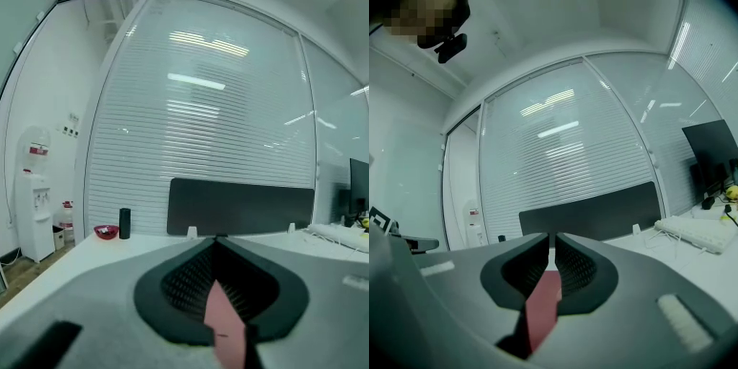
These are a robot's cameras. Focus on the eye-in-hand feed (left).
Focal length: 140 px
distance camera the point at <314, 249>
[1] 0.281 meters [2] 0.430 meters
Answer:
[2]
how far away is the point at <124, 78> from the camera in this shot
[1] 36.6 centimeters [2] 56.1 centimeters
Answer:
[2]
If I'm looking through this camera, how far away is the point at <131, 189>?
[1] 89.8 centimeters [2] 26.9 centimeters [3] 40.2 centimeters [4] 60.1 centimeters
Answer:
[4]
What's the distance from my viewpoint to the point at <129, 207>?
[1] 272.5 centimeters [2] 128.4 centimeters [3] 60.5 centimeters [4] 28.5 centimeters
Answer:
[3]
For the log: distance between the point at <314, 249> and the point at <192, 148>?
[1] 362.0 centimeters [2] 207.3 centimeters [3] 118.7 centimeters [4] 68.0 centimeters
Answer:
[4]
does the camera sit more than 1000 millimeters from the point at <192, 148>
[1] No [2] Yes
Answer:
[1]
